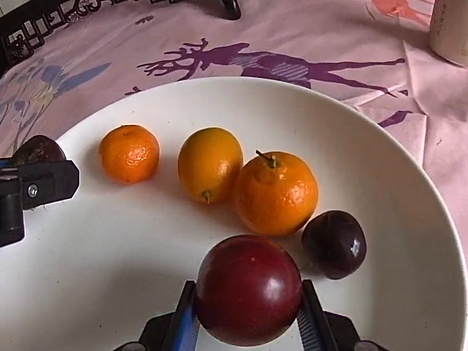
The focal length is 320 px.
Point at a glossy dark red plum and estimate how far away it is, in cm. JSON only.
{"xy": [248, 297], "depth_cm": 10.1}
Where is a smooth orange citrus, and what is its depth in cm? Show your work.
Pixel: (210, 160)
Endpoints: (195, 199), (222, 129)
Span in pixels = sqrt((222 - 195)**2 + (199 - 129)**2) = 75 px
Physical span ~ 3.9 cm
Depth = focal length * physical span / span in pixels = 320 * 3.9 / 75 = 16.6 cm
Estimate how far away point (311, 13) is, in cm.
31.7
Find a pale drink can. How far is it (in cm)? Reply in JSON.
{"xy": [466, 7], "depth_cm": 19.8}
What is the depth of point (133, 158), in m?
0.171
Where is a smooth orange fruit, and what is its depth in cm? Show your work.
Pixel: (277, 194)
Endpoints: (275, 151), (275, 236)
Span in pixels = 236 - 151 = 85 px
Physical span ~ 3.9 cm
Depth = focal length * physical span / span in pixels = 320 * 3.9 / 85 = 14.7 cm
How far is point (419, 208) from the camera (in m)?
0.139
